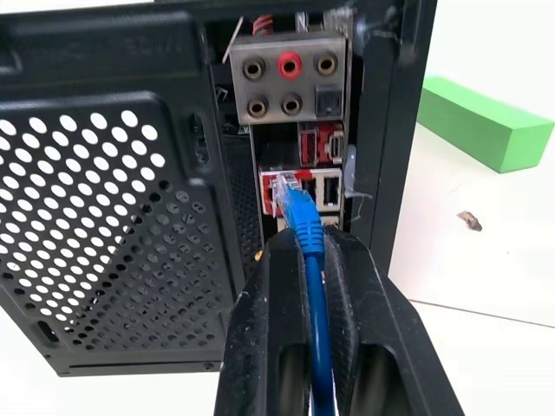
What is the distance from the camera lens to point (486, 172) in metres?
0.36

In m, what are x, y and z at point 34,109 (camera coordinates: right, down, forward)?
(-0.075, -0.031, 0.105)

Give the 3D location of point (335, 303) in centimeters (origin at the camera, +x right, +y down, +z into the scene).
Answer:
(1.3, 2.0, 7.1)

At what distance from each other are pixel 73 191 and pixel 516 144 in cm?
38.1

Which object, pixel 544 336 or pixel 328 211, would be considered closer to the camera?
pixel 328 211

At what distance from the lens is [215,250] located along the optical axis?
0.474ft

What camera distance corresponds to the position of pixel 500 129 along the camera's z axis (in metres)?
0.34

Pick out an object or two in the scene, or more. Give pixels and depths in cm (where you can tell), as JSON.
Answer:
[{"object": "red-framed port", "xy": [268, 194], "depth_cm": 13.5}, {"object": "thin blue ethernet cable", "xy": [318, 321]}, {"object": "perforated black metal computer tower", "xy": [114, 173], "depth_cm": 12.0}]

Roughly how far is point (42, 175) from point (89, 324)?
9.1 centimetres

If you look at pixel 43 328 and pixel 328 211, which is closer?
pixel 328 211

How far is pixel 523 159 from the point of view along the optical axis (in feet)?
1.13

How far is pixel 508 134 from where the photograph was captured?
12.95 inches

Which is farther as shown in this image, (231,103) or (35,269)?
(35,269)

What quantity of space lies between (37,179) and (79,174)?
0.63 inches

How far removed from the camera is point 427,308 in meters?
0.22

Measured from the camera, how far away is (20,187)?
122mm

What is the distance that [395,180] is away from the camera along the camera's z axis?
128 millimetres

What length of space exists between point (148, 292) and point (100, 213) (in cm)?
5.0
